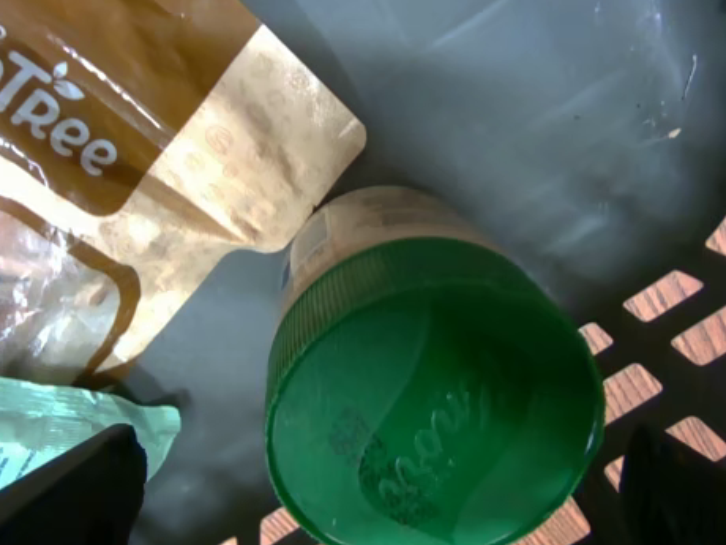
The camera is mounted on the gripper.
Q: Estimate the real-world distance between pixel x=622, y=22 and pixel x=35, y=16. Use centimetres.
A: 15.9cm
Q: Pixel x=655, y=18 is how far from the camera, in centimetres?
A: 15.4cm
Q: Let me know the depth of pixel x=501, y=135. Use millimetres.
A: 164mm
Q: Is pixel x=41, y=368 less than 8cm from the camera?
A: no
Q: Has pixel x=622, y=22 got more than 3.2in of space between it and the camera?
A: yes
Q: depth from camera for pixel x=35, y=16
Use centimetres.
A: 11.5cm
